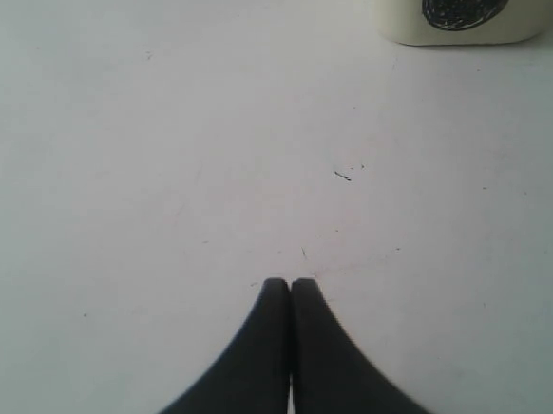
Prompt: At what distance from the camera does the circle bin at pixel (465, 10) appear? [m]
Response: Roughly 0.376 metres from the viewpoint.

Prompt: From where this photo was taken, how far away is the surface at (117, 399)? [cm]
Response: 23.5 centimetres or so.

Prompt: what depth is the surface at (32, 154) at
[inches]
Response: 14.7 inches or so.

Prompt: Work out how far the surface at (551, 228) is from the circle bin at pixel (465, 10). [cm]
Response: Somewhere around 19.9 centimetres.

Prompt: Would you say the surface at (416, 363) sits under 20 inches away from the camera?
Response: Yep

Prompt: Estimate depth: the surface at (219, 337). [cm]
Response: That's 25.0 centimetres.

